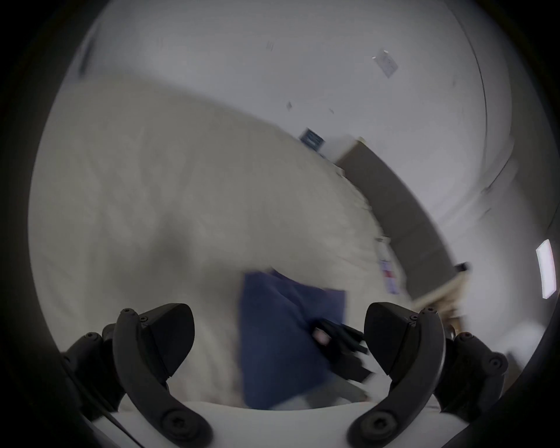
* **point (203, 360) camera distance:** 13.5 cm
* **camera-to-point (352, 236) distance:** 57.3 cm
* **z offset point (262, 222) from point (290, 311):** 9.2 cm
* **d_depth(point (230, 258), point (212, 302)):** 5.6 cm
* **point (191, 244) camera depth:** 21.5 cm
* **direct distance point (191, 244)–point (352, 236):** 53.0 cm
* **point (203, 360)–point (212, 302) distance:** 7.7 cm
